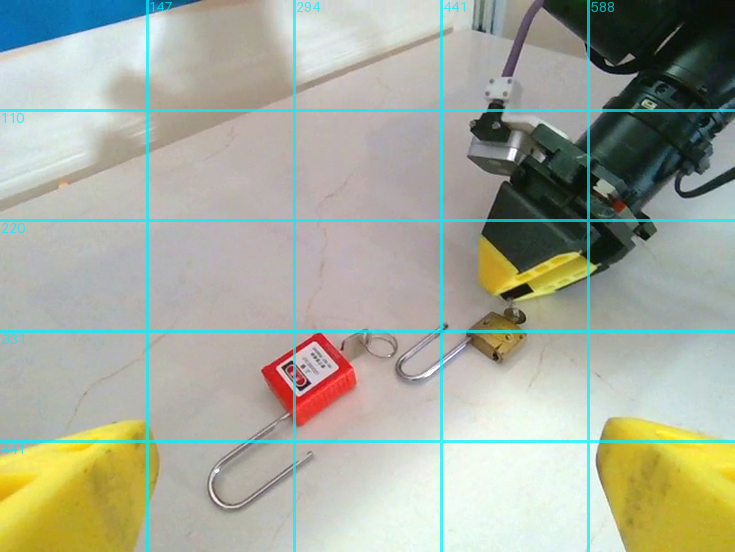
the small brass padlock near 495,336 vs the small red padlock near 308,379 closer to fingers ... small red padlock
